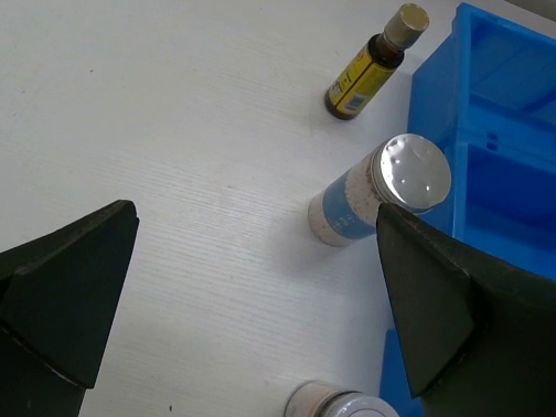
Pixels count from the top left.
The side of the gripper that the cylinder at (x=383, y=186) is on is the right.
Depth-wise, along the approach, the amber bottle at (x=366, y=76) lies in front of the fingers by two hundred forty-three millimetres.
